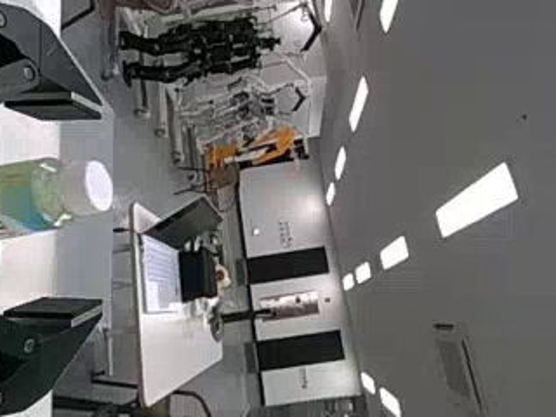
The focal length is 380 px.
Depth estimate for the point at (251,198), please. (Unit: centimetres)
690.2 centimetres
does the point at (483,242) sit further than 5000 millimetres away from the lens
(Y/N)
N
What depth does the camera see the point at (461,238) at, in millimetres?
3273 millimetres
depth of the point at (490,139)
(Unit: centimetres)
271.0 centimetres
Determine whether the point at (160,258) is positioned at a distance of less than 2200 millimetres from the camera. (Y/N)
Y
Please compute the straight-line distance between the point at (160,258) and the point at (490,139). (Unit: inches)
96.9 inches
